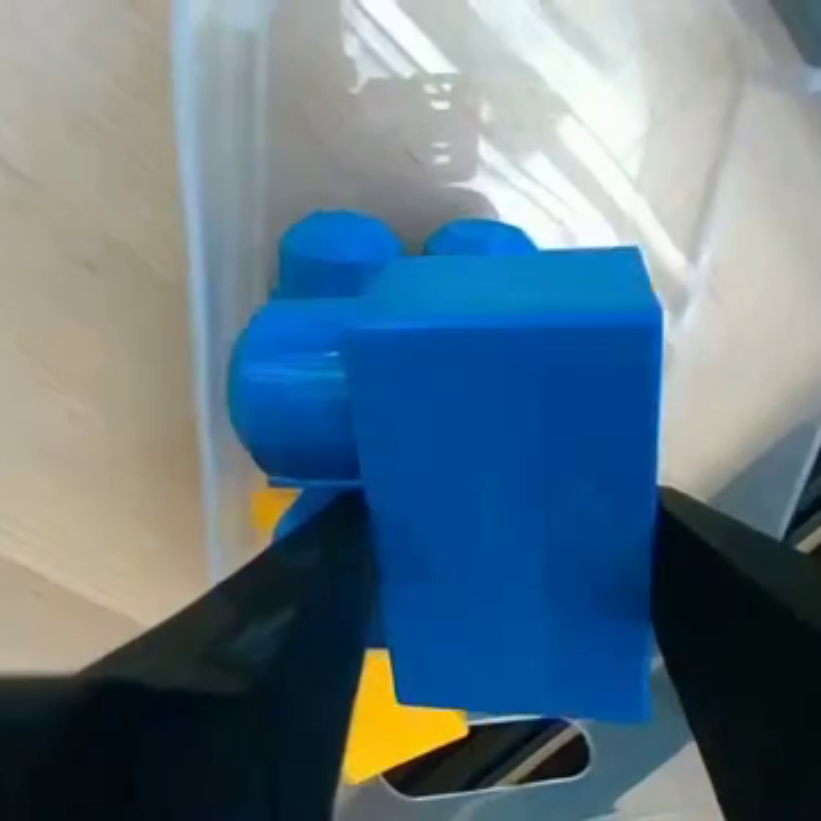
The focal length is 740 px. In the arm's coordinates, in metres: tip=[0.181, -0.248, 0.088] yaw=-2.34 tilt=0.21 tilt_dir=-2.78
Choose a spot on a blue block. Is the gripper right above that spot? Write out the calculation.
Blue block: pixel (500, 477)
Spot straight below the gripper: (500, 537)
Error right in the image ≈ -0.004 m
Error up in the image ≈ 0.017 m
Image right, in the arm's axes = (cos(yaw), sin(yaw)) = (cos(-2.34), sin(-2.34)) = (-0.696, -0.718)
Image up, in the arm's axes = (-sin(yaw), cos(yaw)) = (0.718, -0.696)
Move = error right × image right + error up × image up = -0.004 × (-0.696, -0.718) + 0.017 × (0.718, -0.696) = (0.015, -0.009) m
New position = tip + move = (0.181, -0.248) + (0.015, -0.009) = (0.196, -0.257) m
Distance to move = √(0.015² + (-0.009)²) = 0.017 m
Lined up (within 0.02 m)? 0.017 < 0.02, so yes
